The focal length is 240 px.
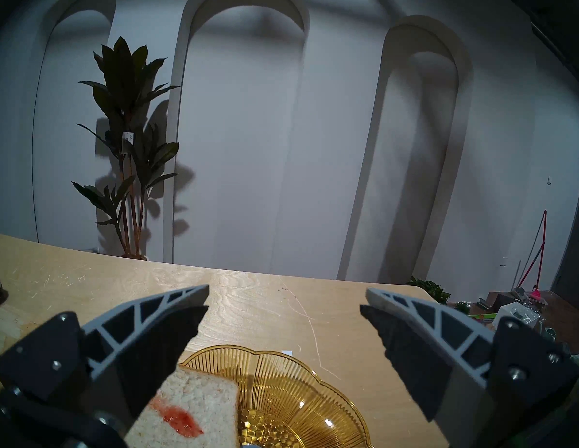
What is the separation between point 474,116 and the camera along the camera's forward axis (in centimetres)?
157.1

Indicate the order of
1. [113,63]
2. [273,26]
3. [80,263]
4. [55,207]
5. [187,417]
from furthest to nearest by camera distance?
[55,207], [273,26], [113,63], [80,263], [187,417]

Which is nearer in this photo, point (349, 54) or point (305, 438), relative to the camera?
point (305, 438)

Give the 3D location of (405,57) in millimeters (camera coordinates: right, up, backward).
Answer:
(891, 1276, -1600)

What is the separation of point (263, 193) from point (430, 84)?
62.28 inches

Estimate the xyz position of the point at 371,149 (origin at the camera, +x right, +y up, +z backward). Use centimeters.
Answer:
(63.2, 57.2, -176.5)

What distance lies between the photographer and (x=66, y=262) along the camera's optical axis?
40.4 cm

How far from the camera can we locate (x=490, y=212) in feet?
5.905

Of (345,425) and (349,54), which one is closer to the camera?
(345,425)

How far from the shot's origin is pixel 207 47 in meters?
1.455

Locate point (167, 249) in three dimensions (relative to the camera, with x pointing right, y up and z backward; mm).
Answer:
(-905, -191, -1693)

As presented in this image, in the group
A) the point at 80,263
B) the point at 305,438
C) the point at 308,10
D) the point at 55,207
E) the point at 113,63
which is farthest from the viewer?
the point at 55,207

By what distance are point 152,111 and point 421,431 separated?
1781 mm

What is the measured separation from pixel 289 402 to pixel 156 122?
163.3 centimetres

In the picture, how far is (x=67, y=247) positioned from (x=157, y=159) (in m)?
1.237

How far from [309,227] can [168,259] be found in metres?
1.086

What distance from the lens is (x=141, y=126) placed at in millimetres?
1348

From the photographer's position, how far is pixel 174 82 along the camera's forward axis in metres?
1.377

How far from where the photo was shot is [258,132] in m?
1.645

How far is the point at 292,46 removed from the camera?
1511 millimetres

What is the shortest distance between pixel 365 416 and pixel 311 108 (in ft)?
5.087

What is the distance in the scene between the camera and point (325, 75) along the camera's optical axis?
141.0cm

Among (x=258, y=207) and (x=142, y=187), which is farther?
(x=258, y=207)
